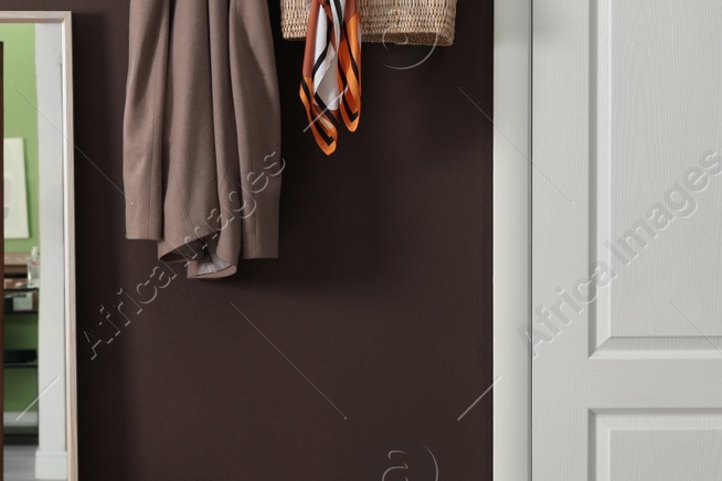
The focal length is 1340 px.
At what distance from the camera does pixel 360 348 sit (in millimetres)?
2909

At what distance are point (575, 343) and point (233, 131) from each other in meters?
0.88

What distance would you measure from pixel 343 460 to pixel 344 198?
0.57 m

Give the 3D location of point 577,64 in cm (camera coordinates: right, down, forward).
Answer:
(46, -38, 296)

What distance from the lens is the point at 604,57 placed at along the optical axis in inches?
117

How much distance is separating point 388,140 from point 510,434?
0.68m

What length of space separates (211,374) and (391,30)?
82 cm

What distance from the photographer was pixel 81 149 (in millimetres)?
2813

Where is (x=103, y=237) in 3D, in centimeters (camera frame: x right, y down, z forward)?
(-55, -1, 282)

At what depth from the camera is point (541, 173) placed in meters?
2.96

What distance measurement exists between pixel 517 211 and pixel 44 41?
1069 millimetres

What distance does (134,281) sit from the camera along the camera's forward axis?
2.84 m

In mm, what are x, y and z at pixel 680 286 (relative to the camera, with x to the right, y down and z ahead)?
(679, 99, 3001)

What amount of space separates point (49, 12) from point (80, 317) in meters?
0.65

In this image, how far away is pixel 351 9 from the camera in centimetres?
269

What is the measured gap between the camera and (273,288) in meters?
2.88

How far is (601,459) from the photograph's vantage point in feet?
9.79

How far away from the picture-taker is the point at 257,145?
107 inches
